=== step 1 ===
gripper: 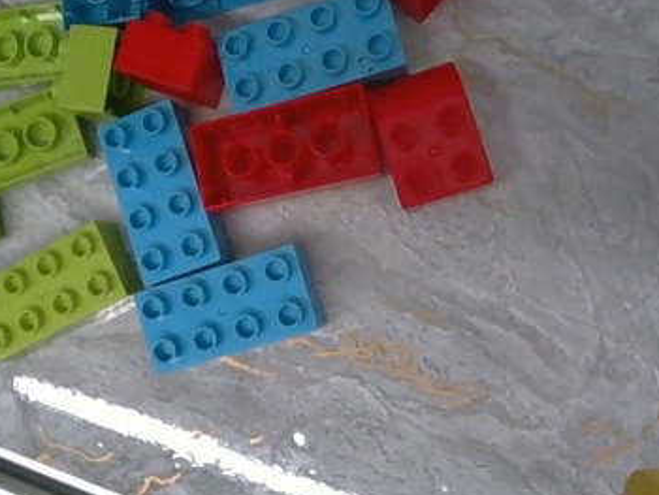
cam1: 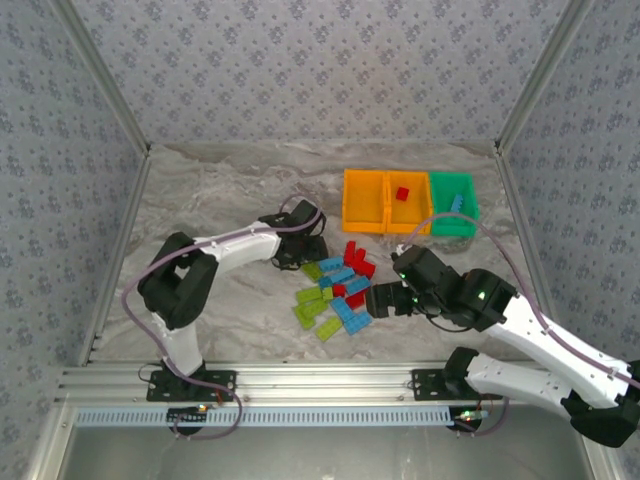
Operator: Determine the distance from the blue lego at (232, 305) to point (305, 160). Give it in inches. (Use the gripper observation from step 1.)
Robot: Around 2.3 in
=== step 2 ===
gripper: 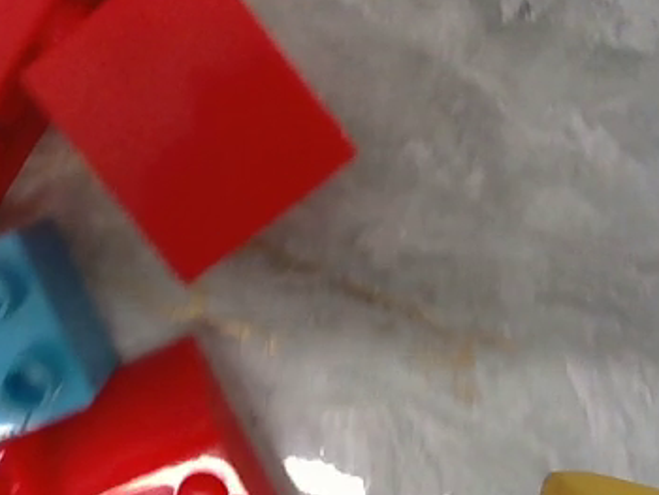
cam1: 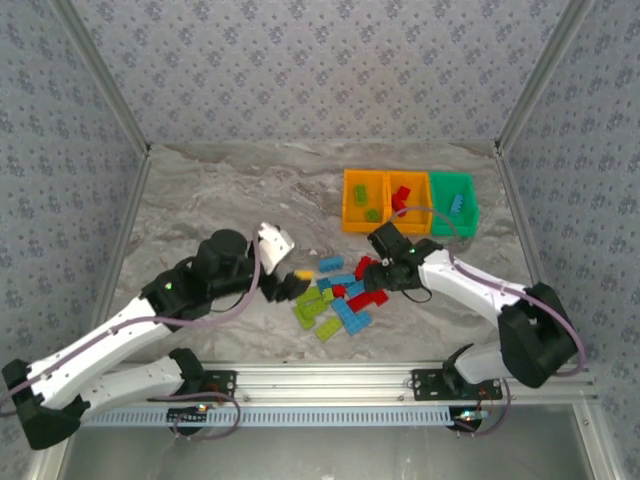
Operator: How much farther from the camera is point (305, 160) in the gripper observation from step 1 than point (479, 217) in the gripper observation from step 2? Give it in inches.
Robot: 4.8 in
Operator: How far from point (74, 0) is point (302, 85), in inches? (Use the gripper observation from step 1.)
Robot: Around 3.8 in
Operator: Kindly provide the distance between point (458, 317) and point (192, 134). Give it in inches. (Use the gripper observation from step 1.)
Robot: Around 4.5 in
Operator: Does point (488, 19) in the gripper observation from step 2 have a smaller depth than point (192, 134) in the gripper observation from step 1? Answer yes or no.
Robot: Yes
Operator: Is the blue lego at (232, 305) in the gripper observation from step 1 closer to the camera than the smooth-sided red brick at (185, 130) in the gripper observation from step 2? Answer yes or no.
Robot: No
